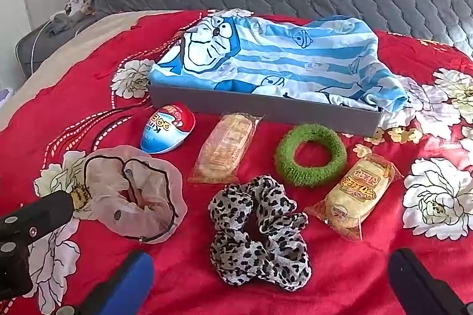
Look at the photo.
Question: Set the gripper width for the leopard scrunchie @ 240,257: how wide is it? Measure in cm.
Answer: 6.6 cm

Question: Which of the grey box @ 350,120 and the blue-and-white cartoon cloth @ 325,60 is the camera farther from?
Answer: The blue-and-white cartoon cloth

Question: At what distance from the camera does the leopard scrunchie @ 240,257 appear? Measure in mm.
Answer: 192 mm

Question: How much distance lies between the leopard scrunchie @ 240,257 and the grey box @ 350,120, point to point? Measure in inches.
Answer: 8.1 in

